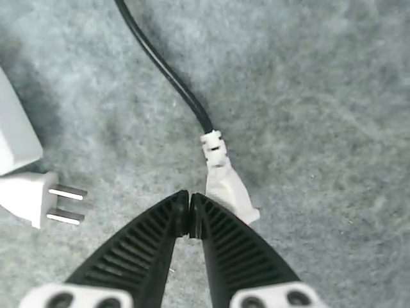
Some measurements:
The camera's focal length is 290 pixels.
Looking through the camera, the surface at (174, 198) is about 11.8 cm away.
The surface at (233, 40) lies at a distance from the loose plug at pixel (29, 195) of about 10.4 cm.
distance from the white corded plug at pixel (226, 183) to the surface at (161, 235) is roughly 3.2 cm
The picture puts the white corded plug at pixel (226, 183) at a depth of 11.5 cm.
The front-to-back separation from the surface at (272, 258) back to the loose plug at pixel (29, 195) is 3.0 cm.
The surface at (161, 235) has a depth from the camera of 10.0 cm.
